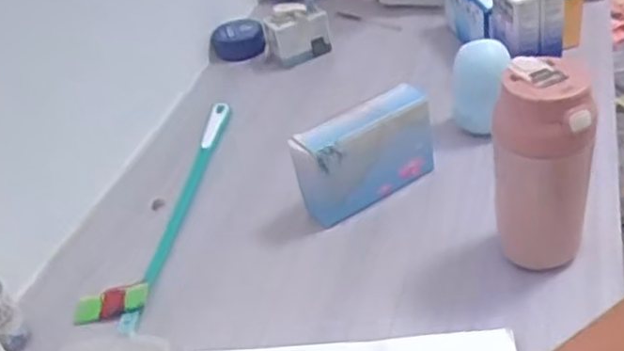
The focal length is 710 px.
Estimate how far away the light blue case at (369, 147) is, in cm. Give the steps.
Opposite edges: (299, 187), (430, 124)
Actual size ~ 14.3 cm
Size in the image = sqrt((430 - 299)**2 + (187 - 124)**2) = 145 px
Depth = focal length * actual size / size in the image = 710 * 14.3 / 145 = 70.0 cm
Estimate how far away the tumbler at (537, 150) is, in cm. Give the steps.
Opposite edges: (544, 57), (544, 270)
Actual size ~ 17.5 cm
Size in the image = 270 - 57 = 213 px
Depth = focal length * actual size / size in the image = 710 * 17.5 / 213 = 58.3 cm
